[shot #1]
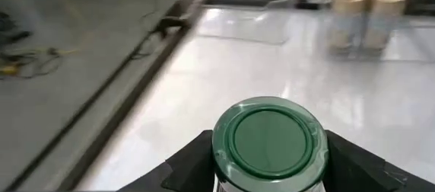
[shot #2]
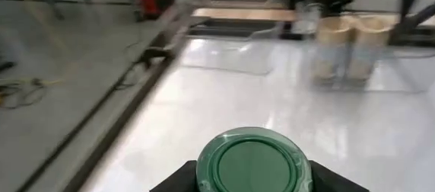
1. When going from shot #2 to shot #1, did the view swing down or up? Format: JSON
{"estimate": "down"}
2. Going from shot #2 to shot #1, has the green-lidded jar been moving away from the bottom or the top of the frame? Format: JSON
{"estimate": "the bottom"}
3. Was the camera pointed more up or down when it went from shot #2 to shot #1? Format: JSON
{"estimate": "down"}
